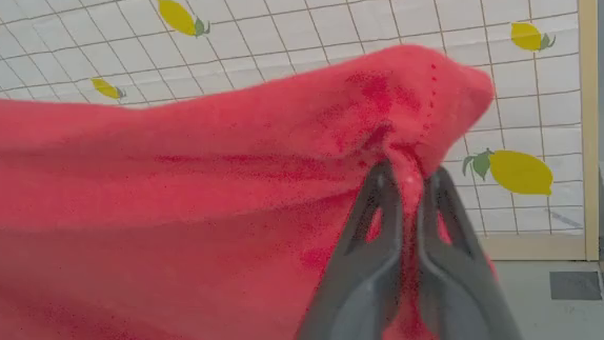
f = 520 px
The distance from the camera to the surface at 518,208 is 72.1 cm.
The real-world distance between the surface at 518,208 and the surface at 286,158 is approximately 68.1 cm.
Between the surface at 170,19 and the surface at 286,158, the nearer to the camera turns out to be the surface at 286,158.
